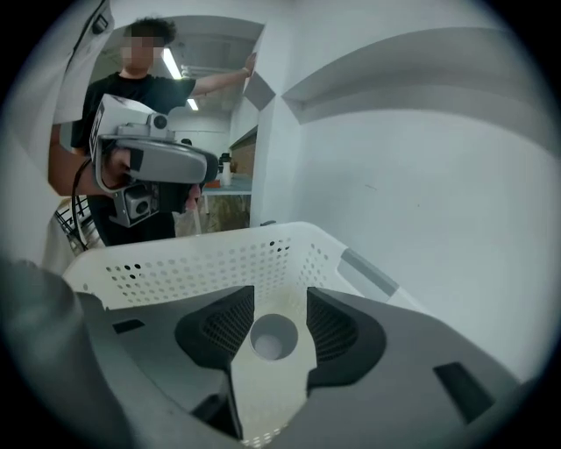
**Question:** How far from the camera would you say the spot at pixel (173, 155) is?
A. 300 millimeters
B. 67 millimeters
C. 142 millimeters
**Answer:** B.

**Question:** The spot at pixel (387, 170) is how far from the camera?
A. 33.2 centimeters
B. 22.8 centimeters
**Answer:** A.

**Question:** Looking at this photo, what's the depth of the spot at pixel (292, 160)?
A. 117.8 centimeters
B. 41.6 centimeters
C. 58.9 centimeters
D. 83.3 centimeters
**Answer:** D.

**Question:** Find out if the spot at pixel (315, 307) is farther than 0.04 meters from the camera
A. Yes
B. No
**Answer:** A.

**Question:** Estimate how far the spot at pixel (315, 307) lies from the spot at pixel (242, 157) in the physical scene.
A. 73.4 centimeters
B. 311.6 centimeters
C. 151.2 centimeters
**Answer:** B.

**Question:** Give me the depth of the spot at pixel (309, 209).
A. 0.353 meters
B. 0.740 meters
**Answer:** B.

